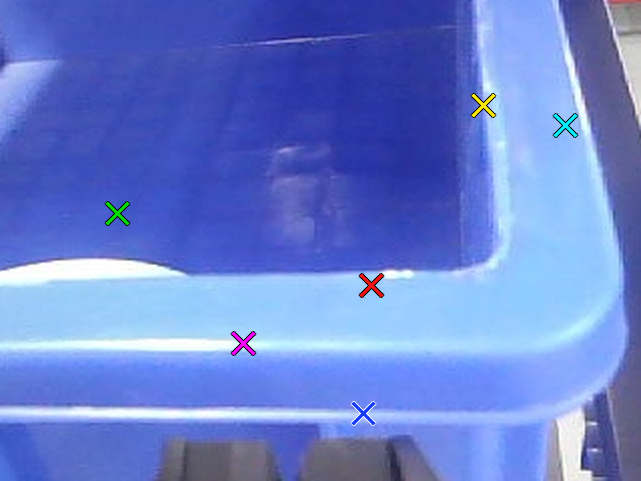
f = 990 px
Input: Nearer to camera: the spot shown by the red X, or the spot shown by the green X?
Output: spot shown by the red X
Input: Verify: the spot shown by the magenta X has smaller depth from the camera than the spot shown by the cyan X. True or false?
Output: true
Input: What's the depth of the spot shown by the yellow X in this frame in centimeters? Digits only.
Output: 18.9
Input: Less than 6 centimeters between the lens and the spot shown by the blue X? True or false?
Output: false
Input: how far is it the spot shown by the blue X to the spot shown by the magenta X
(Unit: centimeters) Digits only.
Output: 1.8
